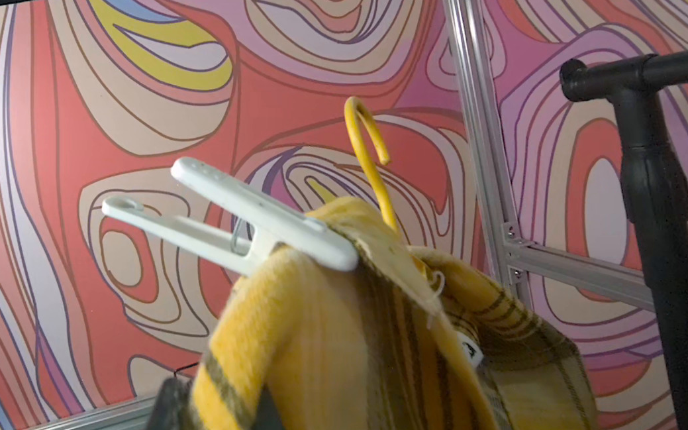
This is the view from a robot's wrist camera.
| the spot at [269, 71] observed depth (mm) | 647 |
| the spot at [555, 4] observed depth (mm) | 637 |
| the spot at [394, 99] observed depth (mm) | 731 |
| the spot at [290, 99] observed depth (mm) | 665 |
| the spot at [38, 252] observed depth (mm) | 545 |
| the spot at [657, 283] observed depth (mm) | 380 |
